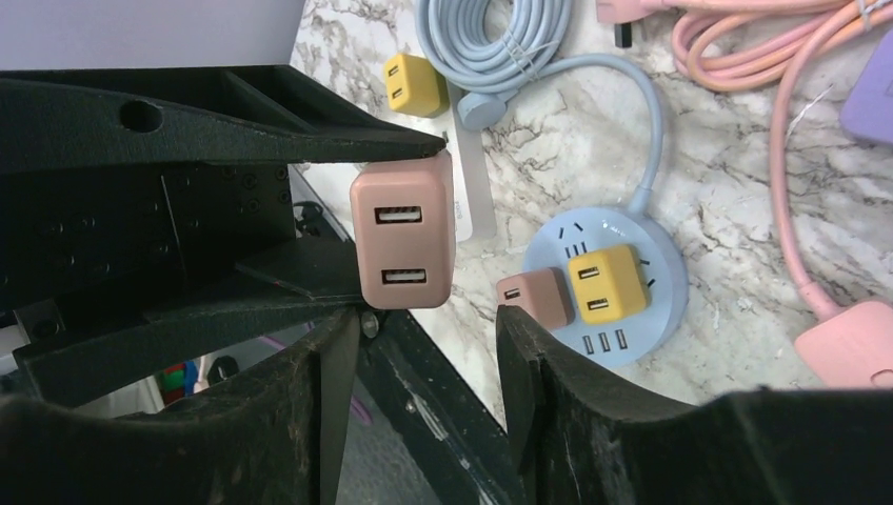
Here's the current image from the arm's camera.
Prompt: Figure out the length of the brown adapter seen at 401,189. Round it.
Response: Approx. 0.04 meters

Prompt: What's the minimum gripper opening that fits around the brown adapter seen at 401,189? Round it.
Response: Approx. 0.03 meters

Prompt: Kindly provide the distance between the power strip seen at 590,228 and the brown adapter seen at 401,189. Round it.
Response: Approx. 0.21 meters

